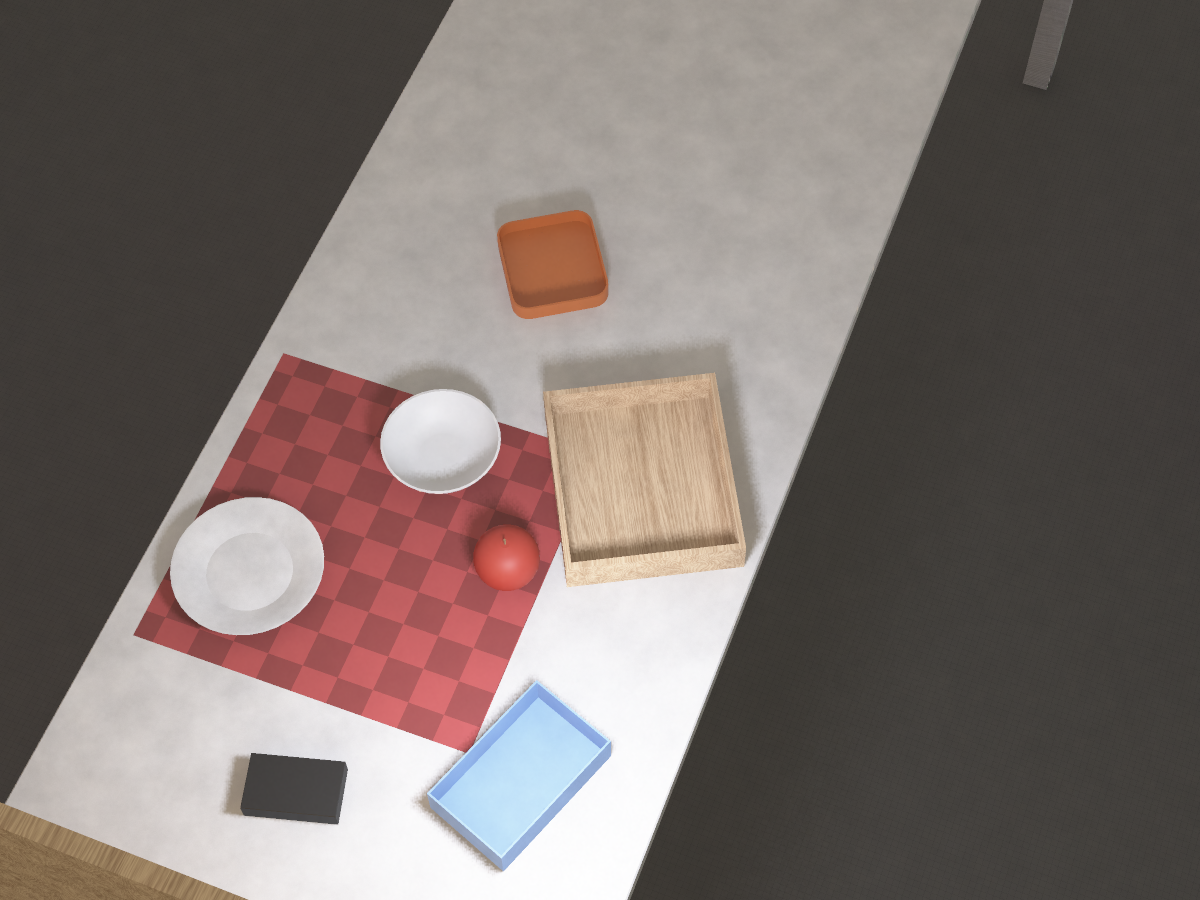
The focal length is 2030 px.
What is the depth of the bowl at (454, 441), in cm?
247.0
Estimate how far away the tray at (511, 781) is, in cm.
234.6
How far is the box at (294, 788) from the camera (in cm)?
227.9
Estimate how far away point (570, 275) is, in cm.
262.0
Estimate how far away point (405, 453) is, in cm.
248.6
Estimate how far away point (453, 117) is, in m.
2.755
